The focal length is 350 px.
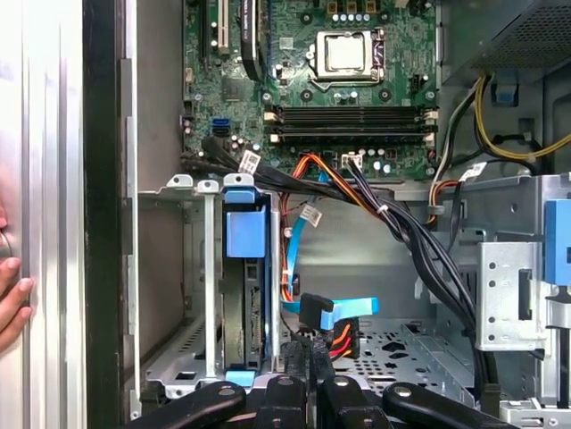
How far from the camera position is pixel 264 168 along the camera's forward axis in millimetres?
275

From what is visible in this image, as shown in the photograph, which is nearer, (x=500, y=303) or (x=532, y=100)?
(x=500, y=303)

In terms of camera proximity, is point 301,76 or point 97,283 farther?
point 301,76

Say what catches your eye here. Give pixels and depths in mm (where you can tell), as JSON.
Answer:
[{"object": "disk", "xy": [243, 296], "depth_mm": 211}, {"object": "loose drive cables", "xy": [341, 311]}]

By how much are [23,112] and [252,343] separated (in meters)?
0.352

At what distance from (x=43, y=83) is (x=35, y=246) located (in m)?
0.171

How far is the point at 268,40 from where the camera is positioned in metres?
0.320

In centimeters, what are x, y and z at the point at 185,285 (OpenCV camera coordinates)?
(-10.2, 6.8, 35.7)

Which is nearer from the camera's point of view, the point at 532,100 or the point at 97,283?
the point at 97,283

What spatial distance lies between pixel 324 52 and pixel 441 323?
281 mm

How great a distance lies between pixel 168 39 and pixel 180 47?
0.037 metres

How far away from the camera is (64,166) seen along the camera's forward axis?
367 mm

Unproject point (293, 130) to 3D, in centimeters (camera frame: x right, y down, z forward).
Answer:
(0.7, -8.3, 33.2)

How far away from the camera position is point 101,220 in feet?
0.617

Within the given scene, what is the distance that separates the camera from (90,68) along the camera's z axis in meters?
0.187

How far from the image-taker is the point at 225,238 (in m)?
0.207

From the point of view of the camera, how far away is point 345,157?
0.320 meters

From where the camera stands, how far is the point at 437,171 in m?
0.336
